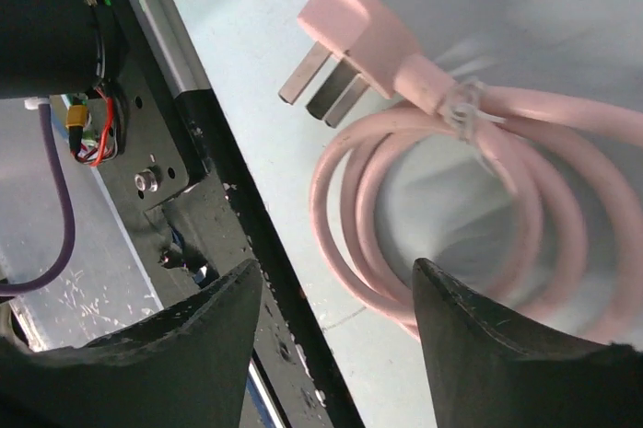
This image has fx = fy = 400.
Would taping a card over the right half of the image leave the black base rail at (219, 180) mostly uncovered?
Yes.
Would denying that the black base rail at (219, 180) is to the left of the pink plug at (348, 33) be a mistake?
Yes.
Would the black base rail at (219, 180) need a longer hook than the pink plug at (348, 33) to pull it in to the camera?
Yes.
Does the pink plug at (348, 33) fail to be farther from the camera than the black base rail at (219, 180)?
Yes.
